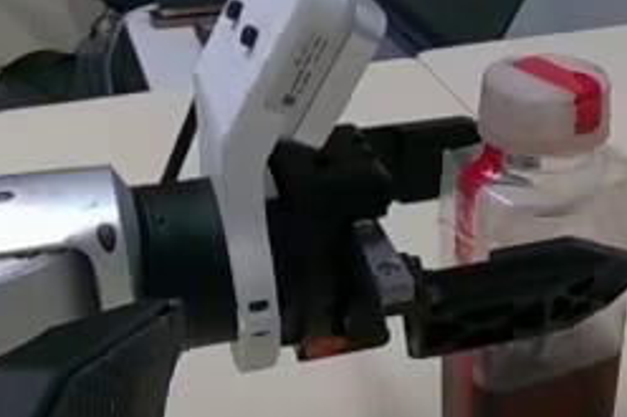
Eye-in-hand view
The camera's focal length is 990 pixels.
To put the bottle at column 524, row 400 at the image centre by sliding the object itself, should it move left or right? Format: JSON

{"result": "left"}

Sorting the white cap at column 547, row 102 and the bottle at column 524, row 400 by pixel row counted from the top, largest first, which ends up first in the list: the white cap at column 547, row 102 or the bottle at column 524, row 400? Format: JSON

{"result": "the bottle"}

